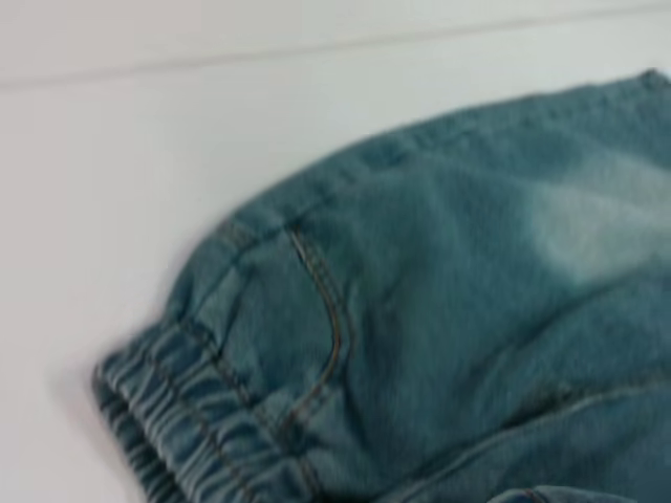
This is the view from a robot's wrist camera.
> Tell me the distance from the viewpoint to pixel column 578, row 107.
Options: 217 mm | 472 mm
472 mm
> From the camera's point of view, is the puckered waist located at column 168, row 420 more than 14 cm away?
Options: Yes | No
Yes
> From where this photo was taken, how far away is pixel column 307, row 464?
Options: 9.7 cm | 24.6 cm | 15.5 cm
24.6 cm
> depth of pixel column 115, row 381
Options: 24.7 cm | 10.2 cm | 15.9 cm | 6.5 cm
24.7 cm
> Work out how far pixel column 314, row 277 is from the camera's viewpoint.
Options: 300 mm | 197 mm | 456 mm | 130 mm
300 mm
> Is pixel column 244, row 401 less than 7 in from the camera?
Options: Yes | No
No
